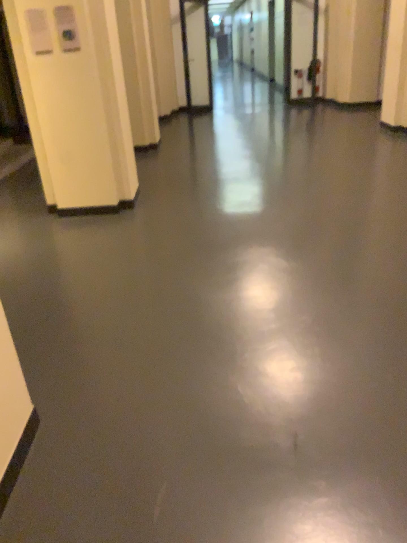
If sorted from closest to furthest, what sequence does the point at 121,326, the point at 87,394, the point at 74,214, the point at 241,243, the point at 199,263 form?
the point at 87,394
the point at 121,326
the point at 199,263
the point at 241,243
the point at 74,214

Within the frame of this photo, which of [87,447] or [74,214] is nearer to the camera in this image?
[87,447]

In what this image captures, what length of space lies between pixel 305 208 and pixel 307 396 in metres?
2.46

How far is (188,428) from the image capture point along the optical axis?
6.02 ft

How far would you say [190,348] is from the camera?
234 cm

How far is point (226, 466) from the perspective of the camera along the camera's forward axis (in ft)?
5.44

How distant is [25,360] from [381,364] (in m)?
1.74

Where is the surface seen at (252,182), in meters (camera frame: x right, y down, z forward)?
(0.53, -0.89, 4.88)

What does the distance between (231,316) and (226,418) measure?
78 cm

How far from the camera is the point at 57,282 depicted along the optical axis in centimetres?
309

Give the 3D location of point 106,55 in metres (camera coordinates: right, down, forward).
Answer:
(-0.81, -1.77, 3.84)

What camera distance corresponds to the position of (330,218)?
3840mm

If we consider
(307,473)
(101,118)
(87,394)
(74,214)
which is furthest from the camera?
(74,214)

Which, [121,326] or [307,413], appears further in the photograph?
[121,326]

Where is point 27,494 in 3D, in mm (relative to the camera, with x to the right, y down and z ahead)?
(-619, 808, 1616)

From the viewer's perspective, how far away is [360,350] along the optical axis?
222cm

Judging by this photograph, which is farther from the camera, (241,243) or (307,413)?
(241,243)

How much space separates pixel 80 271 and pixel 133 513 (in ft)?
6.49

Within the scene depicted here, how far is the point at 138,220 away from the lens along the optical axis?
4.12m

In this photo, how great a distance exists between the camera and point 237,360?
2.22 meters

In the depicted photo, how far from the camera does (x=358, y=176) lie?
4.79 meters

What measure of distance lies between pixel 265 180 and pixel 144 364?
3.16 metres

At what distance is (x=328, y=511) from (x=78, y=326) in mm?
1622
